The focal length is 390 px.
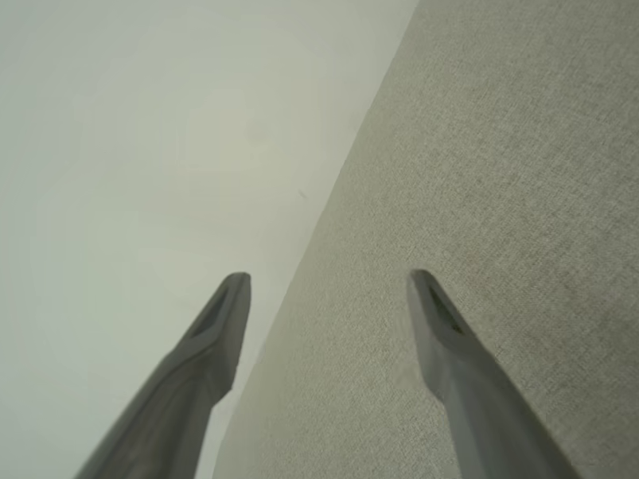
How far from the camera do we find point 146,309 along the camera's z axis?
74.1cm

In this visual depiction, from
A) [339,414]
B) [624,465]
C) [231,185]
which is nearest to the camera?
[624,465]

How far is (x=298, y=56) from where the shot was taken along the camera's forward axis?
569 mm

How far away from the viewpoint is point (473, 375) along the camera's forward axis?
7.3 cm

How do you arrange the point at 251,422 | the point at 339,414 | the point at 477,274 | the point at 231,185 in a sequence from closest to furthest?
the point at 477,274 < the point at 339,414 < the point at 251,422 < the point at 231,185

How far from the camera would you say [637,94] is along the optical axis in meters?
0.141

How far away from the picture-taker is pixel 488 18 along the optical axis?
246mm

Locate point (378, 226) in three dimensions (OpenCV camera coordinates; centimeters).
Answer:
(4.5, -1.0, 29.6)

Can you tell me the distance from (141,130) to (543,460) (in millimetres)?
647

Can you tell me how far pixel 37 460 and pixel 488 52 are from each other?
46.57 inches

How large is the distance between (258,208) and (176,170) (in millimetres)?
136

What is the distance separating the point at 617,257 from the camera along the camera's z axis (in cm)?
13.2

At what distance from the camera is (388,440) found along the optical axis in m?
0.214

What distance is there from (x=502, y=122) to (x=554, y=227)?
71 millimetres

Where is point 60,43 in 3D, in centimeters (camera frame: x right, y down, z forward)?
(-33.7, -25.6, 54.2)

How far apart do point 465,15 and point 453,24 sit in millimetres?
15

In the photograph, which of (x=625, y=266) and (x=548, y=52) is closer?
(x=625, y=266)

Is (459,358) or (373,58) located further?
(373,58)

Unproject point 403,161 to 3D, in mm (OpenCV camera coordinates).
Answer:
(62, -58, 291)

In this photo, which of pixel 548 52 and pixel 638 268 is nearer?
pixel 638 268

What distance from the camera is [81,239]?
0.668 m

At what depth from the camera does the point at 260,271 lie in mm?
718

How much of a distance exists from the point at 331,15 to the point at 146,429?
59.0 centimetres
